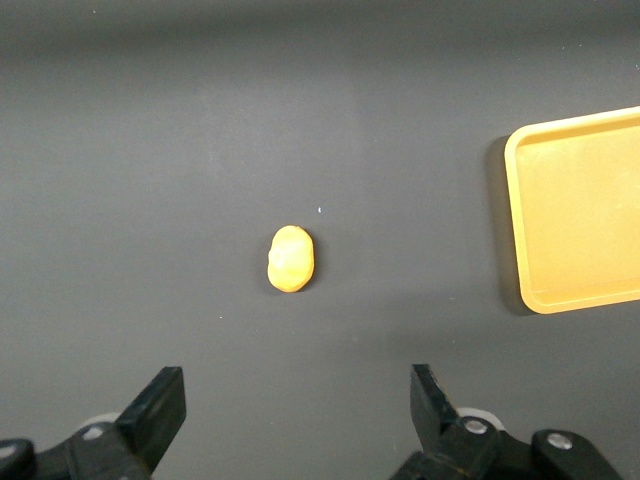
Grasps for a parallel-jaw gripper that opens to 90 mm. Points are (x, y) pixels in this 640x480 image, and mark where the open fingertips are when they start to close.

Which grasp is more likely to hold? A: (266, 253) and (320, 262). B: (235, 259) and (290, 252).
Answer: A

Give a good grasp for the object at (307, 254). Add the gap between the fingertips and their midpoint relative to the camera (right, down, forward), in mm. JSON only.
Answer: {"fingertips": [[263, 256], [321, 260]], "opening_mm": 81, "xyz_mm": [-43, 20, 543]}

